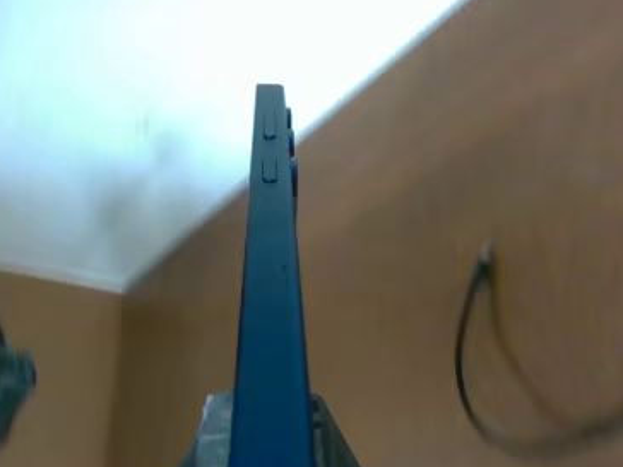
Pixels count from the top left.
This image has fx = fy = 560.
Q1. Judging from the image, how far is the spot at (225, 2) from the spot at (471, 149), in centimetres? Reply in plain English.
A1. The direct distance between the spot at (225, 2) and the spot at (471, 149) works out to 25.6 centimetres.

Q2. what depth is the spot at (225, 2) at
I need it in centimetres. Reply in plain English.
A2. The spot at (225, 2) lies at roughly 49.7 centimetres from the camera.

Q3. From where the camera stands, is the spot at (197, 72) or the spot at (404, 360) closer? Reply in plain English.
A3. Looking at the spot at (197, 72) and the spot at (404, 360), what sits nearer the lens is the spot at (404, 360).

Q4. What's the range from the camera to the spot at (430, 242), in centimetres? Reply in plain English.
A4. Seen from the camera, the spot at (430, 242) lies at a depth of 47.0 centimetres.

Q5. What distance is there between the spot at (404, 360) and the spot at (430, 242), in centimetres? Reply in plain English.
A5. Between the spot at (404, 360) and the spot at (430, 242), the distance is 9.9 centimetres.

Q6. Does the spot at (471, 149) lie beyond 30 centimetres of the camera? Return a boolean.
A6. True

Q7. When you look at this picture and think about how far things are from the camera, which would you say is nearer, the spot at (505, 173) or the spot at (161, 389)? Reply in plain English.
A7. In this photo, of the spot at (505, 173) and the spot at (161, 389), the one closer to the camera is the spot at (505, 173).

